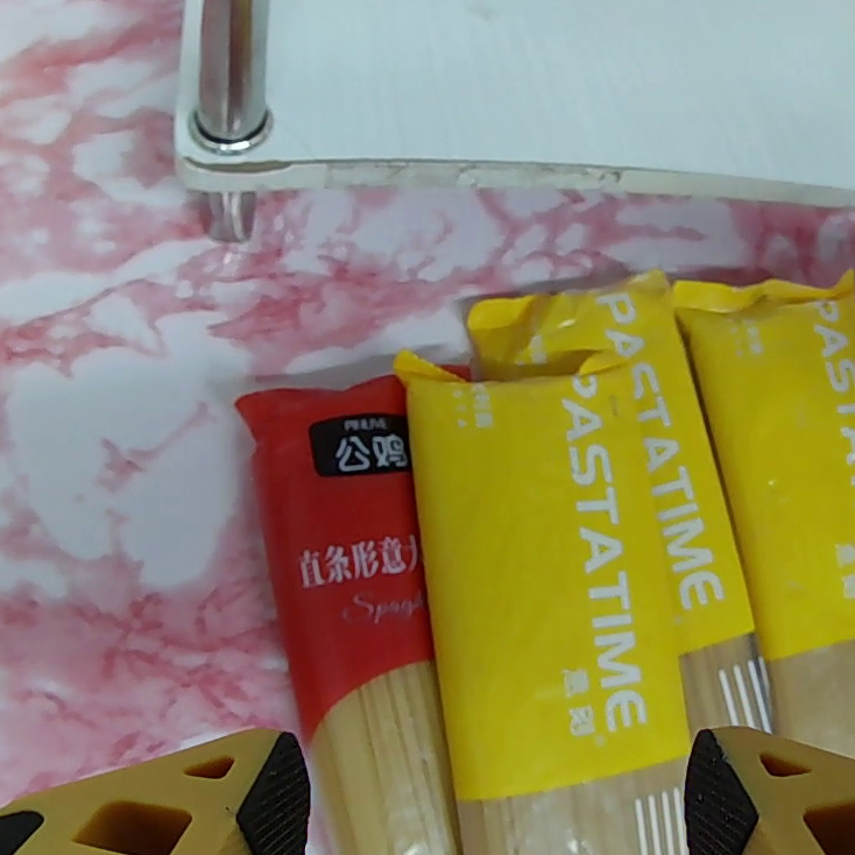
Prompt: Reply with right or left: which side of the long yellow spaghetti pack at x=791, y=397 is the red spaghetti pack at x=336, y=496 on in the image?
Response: left

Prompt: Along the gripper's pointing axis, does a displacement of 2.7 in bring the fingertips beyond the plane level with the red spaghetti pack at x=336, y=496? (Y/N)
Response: N

